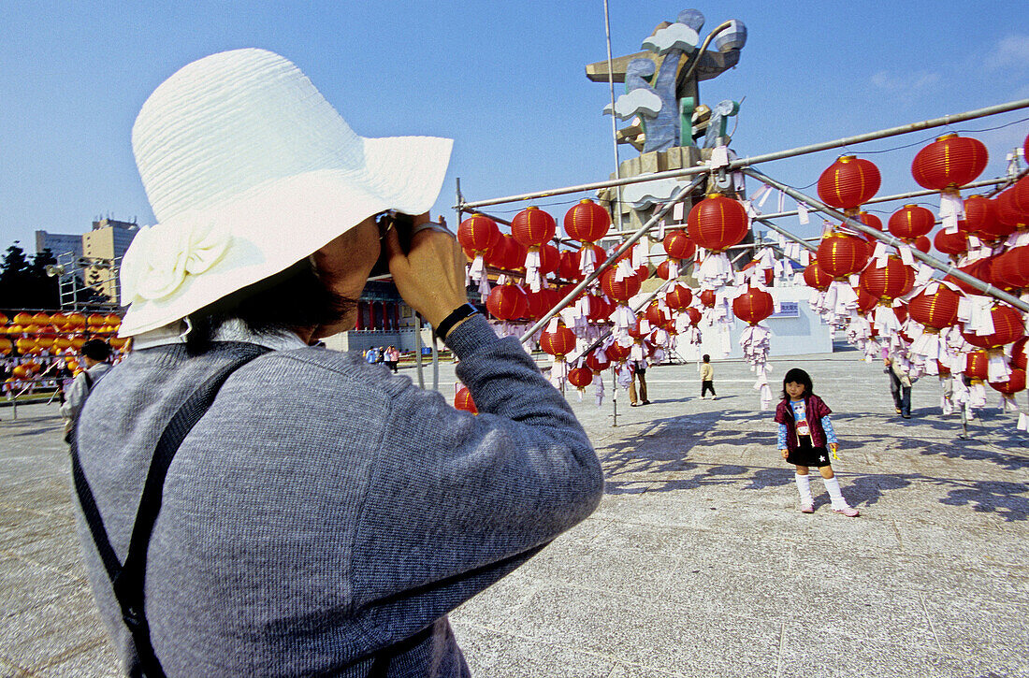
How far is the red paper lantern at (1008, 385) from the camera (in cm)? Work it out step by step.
Edges: (994, 389), (1024, 370)
Physical size ≈ 33.3 cm
Size in the image = √((1024 − 994)² + (389 − 370)²) = 36 px
Focal length ≈ 550 px
Depth = focal length × physical size ÷ size in the image = 550 × 33.3 ÷ 36 = 508.8 cm
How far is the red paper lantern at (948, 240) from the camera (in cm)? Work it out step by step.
Edges: (933, 242), (967, 242)
Physical size ≈ 33.5 cm
Size in the image = 967 − 933 = 34 px
Depth = focal length × physical size ÷ size in the image = 550 × 33.5 ÷ 34 = 541.9 cm
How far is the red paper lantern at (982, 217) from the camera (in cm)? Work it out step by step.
Edges: (980, 195), (980, 238)
Physical size ≈ 35.1 cm
Size in the image = 238 − 195 = 43 px
Depth = focal length × physical size ÷ size in the image = 550 × 35.1 ÷ 43 = 449.0 cm
